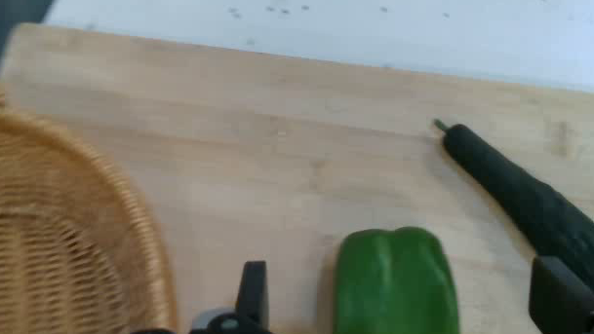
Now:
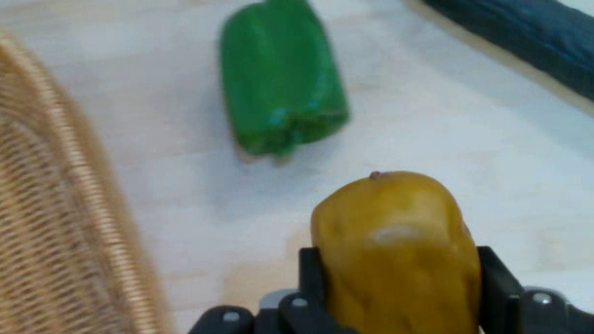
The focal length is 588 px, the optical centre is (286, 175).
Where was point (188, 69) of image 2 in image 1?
[286, 255]
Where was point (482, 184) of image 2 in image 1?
out of view
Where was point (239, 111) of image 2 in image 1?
out of view
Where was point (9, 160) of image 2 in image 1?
[70, 287]
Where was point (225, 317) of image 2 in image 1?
on the gripper
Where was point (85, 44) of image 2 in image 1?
[190, 193]
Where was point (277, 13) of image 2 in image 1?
[410, 252]
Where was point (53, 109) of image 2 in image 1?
[148, 278]
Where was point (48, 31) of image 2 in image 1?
[158, 168]
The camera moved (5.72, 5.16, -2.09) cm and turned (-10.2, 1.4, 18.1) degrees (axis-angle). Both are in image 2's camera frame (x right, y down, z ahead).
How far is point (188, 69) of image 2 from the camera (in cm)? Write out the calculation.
Same point in image 1: (286, 255)
Lens distortion: small
Without the rotation = (286, 255) rotated by (10.2, -1.4, -18.1) degrees = (280, 150)
Parallax in x = 280 - 188 = 92 px
Pixels from centre = 280 - 286 = -6 px
Depth = (focal length × move right - pixels from centre × move ahead) / parallax = (588 × 5.72 - (-6) × (-2.09)) / 92 = (3363.36 - 12.54) / 92 = 3350.82 / 92 = 36.4 cm
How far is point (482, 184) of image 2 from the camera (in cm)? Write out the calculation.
Same point in image 1: out of view, so can't triangulate
Estimated depth ≈ 32.8 cm
